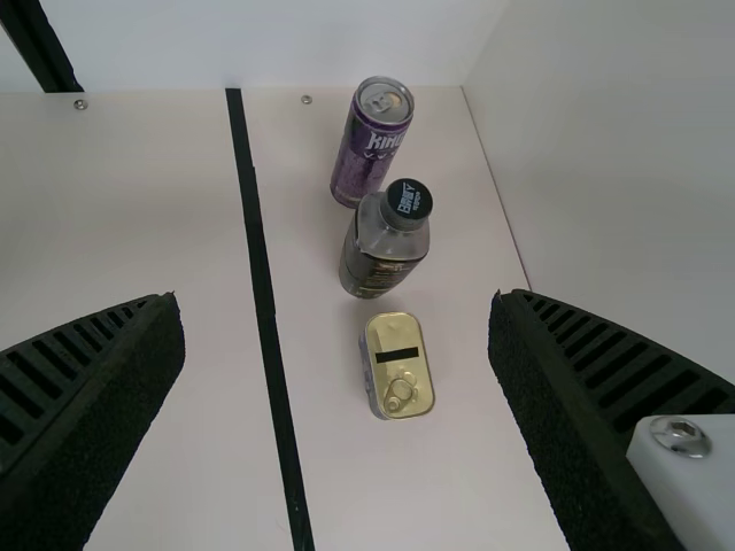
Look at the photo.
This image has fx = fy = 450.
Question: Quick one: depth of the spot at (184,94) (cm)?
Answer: approx. 53.7 cm

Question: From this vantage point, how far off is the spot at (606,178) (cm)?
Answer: approx. 42.0 cm

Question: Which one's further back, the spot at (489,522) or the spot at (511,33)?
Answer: the spot at (511,33)

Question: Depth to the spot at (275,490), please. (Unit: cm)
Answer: approx. 40.9 cm

